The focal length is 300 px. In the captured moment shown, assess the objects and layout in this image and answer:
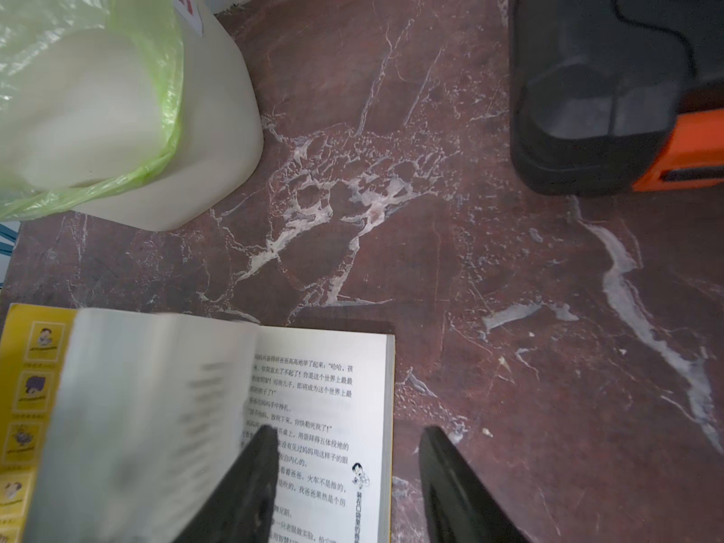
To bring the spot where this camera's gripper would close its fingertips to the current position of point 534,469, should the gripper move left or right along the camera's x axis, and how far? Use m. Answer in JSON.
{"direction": "right", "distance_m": 0.100}

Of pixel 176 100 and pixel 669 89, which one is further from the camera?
pixel 176 100

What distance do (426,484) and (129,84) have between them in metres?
0.254

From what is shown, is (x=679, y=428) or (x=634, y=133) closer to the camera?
(x=634, y=133)

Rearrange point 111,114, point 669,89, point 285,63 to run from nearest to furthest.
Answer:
1. point 669,89
2. point 111,114
3. point 285,63

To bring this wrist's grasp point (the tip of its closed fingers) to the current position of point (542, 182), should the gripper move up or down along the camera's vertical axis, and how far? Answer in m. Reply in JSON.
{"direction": "up", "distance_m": 0.093}

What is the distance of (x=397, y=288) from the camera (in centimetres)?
22.6

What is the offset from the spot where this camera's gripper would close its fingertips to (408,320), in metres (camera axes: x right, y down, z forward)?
(0.036, -0.017, 0.123)

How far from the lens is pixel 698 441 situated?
0.157 m

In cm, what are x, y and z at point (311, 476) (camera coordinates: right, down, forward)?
(-3.4, 12.8, 20.5)

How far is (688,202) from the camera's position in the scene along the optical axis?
0.174 m

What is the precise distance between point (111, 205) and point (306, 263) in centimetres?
17.5

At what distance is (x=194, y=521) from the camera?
0.200ft

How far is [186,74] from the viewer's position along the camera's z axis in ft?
0.679

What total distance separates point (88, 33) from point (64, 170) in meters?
0.109

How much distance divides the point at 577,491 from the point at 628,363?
6.9 cm

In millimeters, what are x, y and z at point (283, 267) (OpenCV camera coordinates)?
(-71, -4, 268)

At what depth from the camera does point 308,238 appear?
264 millimetres

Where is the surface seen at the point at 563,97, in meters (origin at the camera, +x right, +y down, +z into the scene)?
(0.086, -0.070, 0.135)

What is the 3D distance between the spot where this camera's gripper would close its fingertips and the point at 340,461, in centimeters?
12.5

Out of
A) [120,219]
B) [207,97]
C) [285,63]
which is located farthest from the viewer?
[285,63]

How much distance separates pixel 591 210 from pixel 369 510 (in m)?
0.216

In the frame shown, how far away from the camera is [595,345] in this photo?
178 mm

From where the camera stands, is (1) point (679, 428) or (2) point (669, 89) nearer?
(2) point (669, 89)

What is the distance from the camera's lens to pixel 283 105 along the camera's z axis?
30.5cm

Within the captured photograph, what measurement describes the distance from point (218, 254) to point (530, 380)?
281mm

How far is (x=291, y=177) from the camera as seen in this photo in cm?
28.3
